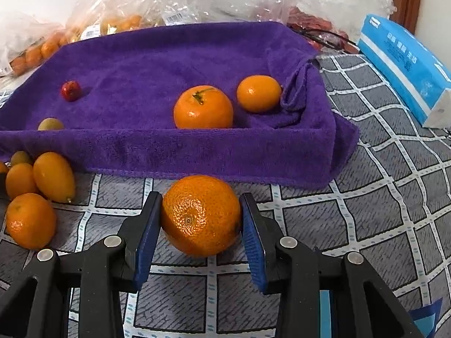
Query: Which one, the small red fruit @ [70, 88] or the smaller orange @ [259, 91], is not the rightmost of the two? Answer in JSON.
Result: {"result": "the small red fruit"}
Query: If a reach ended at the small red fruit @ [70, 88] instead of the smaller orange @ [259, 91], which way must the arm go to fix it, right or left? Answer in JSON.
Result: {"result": "right"}
